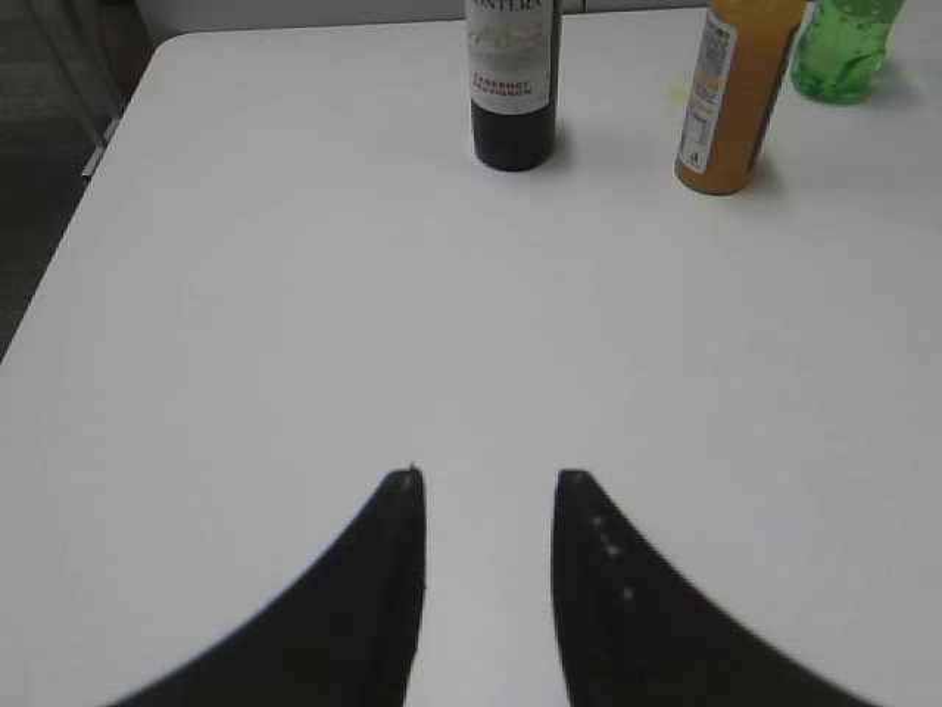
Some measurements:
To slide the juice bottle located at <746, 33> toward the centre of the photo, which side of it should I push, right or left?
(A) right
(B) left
A
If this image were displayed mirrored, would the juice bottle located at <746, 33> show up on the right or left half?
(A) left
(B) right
A
